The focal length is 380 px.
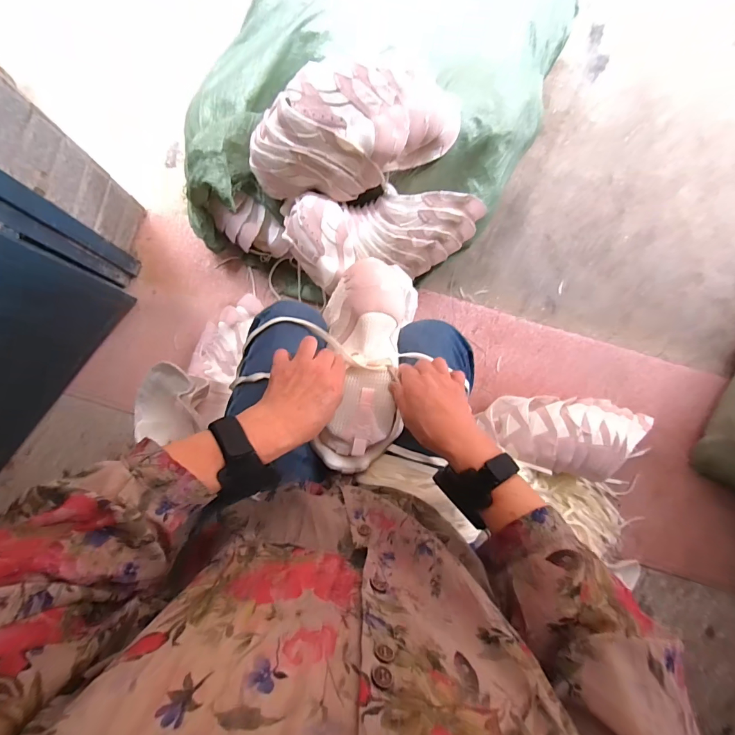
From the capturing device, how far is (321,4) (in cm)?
77.2

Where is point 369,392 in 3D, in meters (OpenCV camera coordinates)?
(0.003, 0.029, 0.446)

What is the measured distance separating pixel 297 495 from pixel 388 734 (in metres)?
0.237

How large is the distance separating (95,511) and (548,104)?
4.624 ft

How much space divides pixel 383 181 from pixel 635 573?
100.0 cm

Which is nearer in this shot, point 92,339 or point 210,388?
point 210,388

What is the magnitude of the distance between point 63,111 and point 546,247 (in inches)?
54.38

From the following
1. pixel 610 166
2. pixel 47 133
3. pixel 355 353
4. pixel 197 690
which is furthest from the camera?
pixel 610 166

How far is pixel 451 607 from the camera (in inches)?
11.00

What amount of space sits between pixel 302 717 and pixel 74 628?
0.156m

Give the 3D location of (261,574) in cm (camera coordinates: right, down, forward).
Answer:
(-7.4, 14.5, 26.3)

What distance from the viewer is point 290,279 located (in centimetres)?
93.4

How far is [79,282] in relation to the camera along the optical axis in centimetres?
74.0

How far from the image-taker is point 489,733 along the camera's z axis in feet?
0.610

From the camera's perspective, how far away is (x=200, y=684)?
0.179 m

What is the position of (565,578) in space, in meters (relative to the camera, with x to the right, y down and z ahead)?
(0.152, 0.161, 0.288)

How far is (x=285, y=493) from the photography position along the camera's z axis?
40.4cm

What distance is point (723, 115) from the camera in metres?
1.126

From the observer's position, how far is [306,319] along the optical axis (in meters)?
0.474

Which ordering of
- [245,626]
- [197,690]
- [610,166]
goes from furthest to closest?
[610,166] → [245,626] → [197,690]

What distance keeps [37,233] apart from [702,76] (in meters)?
1.801

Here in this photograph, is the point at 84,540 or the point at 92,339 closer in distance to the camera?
the point at 84,540
